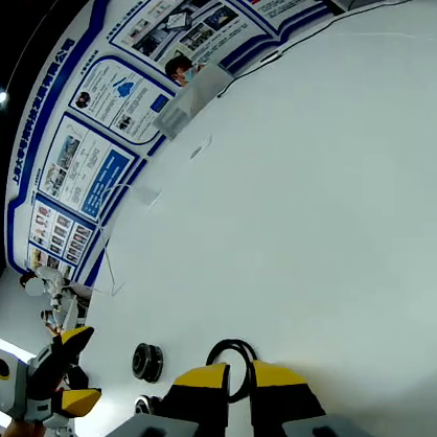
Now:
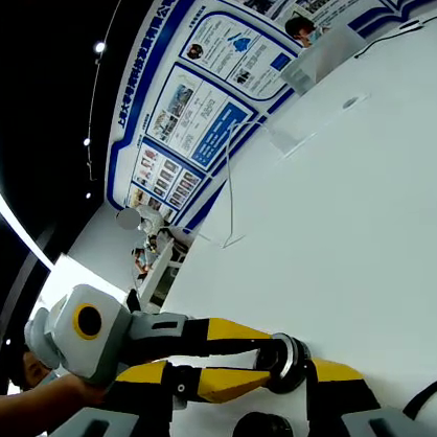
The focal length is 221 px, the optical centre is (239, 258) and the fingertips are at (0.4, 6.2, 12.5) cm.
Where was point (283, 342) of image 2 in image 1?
[143, 349]
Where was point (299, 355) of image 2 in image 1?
[151, 355]
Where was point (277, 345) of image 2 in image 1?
[140, 352]
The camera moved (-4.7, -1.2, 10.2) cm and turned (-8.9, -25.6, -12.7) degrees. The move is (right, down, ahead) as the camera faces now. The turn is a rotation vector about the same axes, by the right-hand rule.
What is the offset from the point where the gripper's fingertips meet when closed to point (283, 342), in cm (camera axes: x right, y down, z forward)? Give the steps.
Same point in image 1: (143, 349)
Lens distortion: too large to triangulate
Estimated depth ≈ 13.9 cm
Right of the camera ≈ 3.0 cm
Down from the camera ≈ 5.6 cm
Offset = (right, down, depth) - fingertips = (3.0, 5.6, 13.9) - (0.4, 6.2, 12.5) = (2.6, -0.6, 1.4) cm
If I closed now, would that point be between the fingertips? maybe
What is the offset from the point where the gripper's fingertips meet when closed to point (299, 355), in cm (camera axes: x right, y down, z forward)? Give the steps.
Same point in image 1: (151, 355)
Lens distortion: too large to triangulate
Estimated depth ≈ 12.9 cm
Right of the camera ≈ 3.8 cm
Down from the camera ≈ 6.2 cm
Offset = (right, down, depth) - fingertips = (3.8, 6.2, 12.9) - (0.4, 6.2, 12.5) = (3.4, 0.0, 0.4) cm
If I closed now, would that point be between the fingertips? maybe
